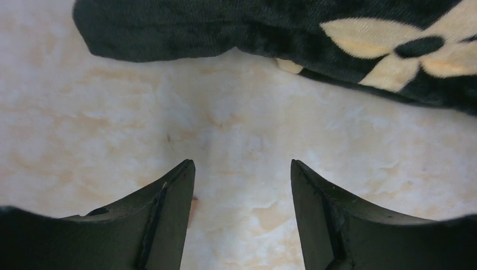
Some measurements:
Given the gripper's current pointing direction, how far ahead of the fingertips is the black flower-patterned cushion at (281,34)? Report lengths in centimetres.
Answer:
approximately 10.3 cm
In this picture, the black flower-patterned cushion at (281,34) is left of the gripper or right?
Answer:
right
